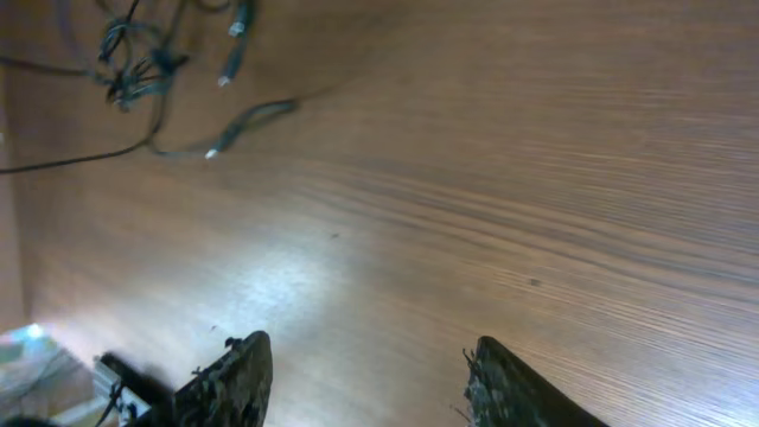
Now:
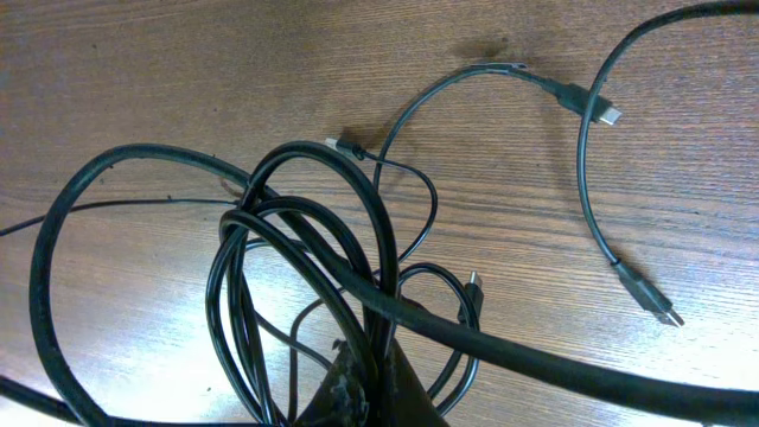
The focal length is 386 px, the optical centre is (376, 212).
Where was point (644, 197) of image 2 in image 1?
[553, 211]
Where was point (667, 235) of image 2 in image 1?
[568, 246]
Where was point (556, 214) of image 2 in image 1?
[484, 217]
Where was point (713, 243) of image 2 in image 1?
[603, 258]
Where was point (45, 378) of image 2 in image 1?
[102, 301]
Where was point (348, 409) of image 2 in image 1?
on the gripper
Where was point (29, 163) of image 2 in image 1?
[113, 127]
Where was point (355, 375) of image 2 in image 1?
on the gripper
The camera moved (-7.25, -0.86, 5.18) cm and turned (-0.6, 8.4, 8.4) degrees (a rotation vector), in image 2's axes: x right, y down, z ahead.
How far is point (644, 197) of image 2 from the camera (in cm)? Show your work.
Match in image 1: (553, 211)
Lens distortion: small
Corrected for the turn = (553, 211) rotated by (0.6, -8.4, -8.4) degrees = (486, 187)
Disparity in x = 486 - 644 = -158 px
Pixels from centre = 486 - 376 = 110 px
Depth = (focal length · move right - pixels from centre · move ahead) / disparity = (386 · (-7.25) - 110 · 5.18) / (-158) = (-2798.5 - 569.8) / (-158) = -3368.3 / (-158) = 21.3 cm
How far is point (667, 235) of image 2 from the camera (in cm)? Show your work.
Match in image 1: (568, 246)
Lens distortion: small
Corrected for the turn = (568, 246) rotated by (0.6, -8.4, -8.4) degrees = (504, 217)
Disparity in x = 504 - 667 = -163 px
Pixels from centre = 504 - 376 = 128 px
Depth = (focal length · move right - pixels from centre · move ahead) / disparity = (386 · (-7.25) - 128 · 5.18) / (-163) = (-2798.5 - 663.04) / (-163) = -3461.54 / (-163) = 21.2 cm
